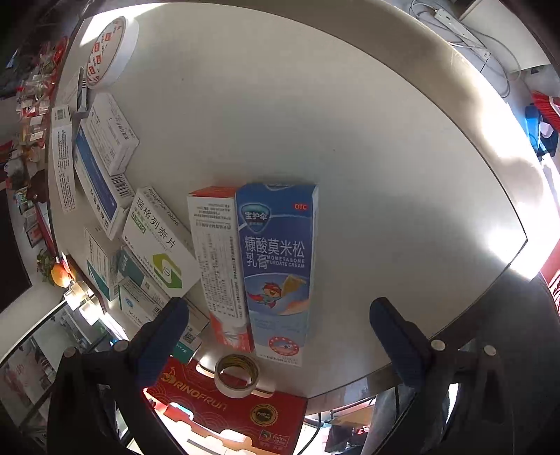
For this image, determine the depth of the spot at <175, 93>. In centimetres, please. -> 12.0
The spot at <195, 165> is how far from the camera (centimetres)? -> 13.9
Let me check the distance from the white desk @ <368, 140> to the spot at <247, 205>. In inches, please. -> 3.0
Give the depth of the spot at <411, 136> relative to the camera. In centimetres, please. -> 9.1
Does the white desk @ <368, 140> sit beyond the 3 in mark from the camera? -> yes
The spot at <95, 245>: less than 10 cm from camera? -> no
